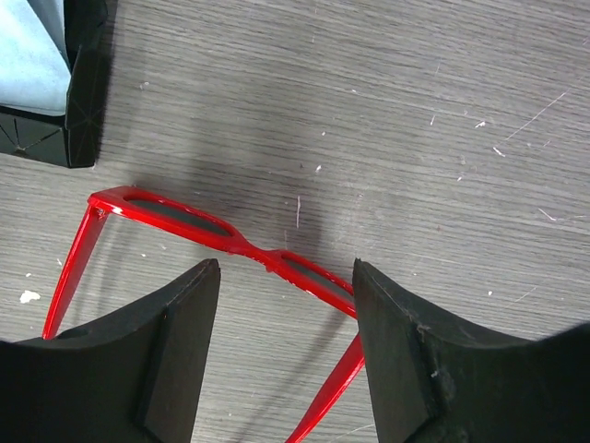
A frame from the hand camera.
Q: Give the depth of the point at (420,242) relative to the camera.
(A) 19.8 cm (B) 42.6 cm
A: (A) 19.8 cm
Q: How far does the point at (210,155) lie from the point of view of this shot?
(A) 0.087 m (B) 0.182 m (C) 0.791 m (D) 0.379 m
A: (B) 0.182 m
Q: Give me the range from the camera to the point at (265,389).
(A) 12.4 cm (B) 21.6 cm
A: (B) 21.6 cm
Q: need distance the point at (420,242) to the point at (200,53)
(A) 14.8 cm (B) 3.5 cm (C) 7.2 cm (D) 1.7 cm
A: (A) 14.8 cm
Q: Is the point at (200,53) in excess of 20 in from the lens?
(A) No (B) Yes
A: (A) No
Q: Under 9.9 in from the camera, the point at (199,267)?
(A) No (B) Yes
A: (B) Yes
